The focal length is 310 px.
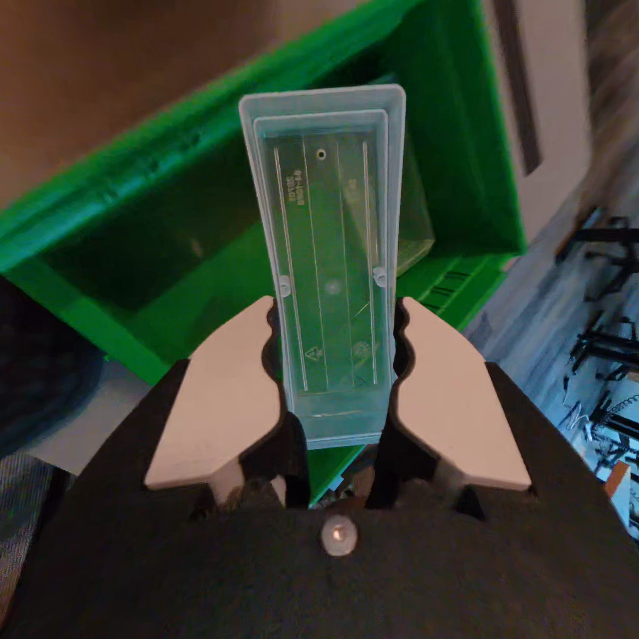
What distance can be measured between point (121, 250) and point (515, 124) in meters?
0.465

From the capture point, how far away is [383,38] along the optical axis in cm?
22.6

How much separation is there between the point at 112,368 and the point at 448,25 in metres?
0.323

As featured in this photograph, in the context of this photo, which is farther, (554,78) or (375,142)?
(554,78)

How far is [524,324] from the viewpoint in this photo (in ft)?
6.364

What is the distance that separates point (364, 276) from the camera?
0.433ft

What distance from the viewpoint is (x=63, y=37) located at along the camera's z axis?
7.03 inches

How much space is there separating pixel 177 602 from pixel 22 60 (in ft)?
0.836

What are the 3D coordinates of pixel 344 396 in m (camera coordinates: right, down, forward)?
(0.013, 0.037, 0.150)

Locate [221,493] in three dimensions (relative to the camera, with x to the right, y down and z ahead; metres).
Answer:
(-0.020, 0.036, 0.065)

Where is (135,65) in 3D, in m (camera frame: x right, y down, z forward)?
(-0.109, -0.152, 0.195)

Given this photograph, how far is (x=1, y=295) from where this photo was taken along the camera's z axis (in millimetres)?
175

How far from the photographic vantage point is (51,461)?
0.221 metres

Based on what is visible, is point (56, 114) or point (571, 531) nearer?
point (571, 531)

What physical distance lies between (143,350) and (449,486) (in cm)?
17.8

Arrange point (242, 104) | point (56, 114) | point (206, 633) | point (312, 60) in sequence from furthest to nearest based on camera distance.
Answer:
point (56, 114)
point (312, 60)
point (242, 104)
point (206, 633)

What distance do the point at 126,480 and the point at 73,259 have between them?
0.189 m

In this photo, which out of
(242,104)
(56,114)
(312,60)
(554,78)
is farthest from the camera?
(554,78)

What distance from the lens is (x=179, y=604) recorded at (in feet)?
0.144

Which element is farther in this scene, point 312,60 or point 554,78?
point 554,78

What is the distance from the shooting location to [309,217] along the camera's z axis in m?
0.124

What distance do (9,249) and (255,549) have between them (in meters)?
0.154

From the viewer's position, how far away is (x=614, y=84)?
5.951ft
